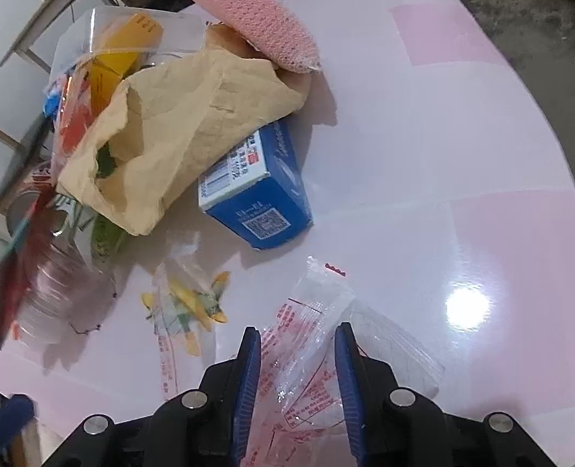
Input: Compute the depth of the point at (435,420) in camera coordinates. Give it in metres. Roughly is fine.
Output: 0.06 metres.
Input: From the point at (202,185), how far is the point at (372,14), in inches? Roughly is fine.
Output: 9 inches.
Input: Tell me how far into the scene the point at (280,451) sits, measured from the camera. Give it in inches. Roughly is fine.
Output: 5 inches.
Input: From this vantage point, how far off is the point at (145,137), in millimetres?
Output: 167 millimetres.
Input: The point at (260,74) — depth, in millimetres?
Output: 148 millimetres.
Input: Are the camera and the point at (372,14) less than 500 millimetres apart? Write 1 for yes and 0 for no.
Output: 1
